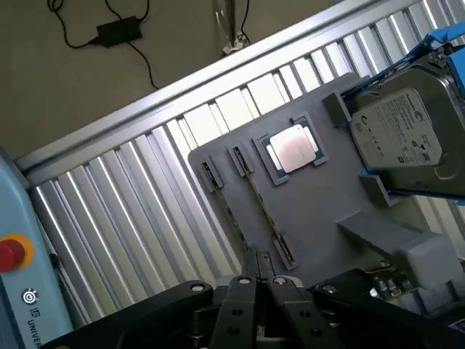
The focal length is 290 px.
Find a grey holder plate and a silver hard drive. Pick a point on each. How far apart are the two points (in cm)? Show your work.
Grey holder plate: at (320, 203), depth ≈ 31.7 cm
Silver hard drive: at (403, 131), depth ≈ 22.3 cm
Difference in the image plane ≈ 7.5 cm
Depth difference = 31.7 - 22.3 = 9.4 cm
Straight-line distance = √(difference in the image plane² + depth difference²) = √(7.5² + 9.4²) = 12.0 cm
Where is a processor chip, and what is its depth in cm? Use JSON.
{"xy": [294, 149], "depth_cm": 30.2}
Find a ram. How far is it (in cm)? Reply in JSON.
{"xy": [266, 212], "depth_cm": 31.1}
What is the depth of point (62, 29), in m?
1.156
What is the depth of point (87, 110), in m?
1.164
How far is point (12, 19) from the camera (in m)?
1.161
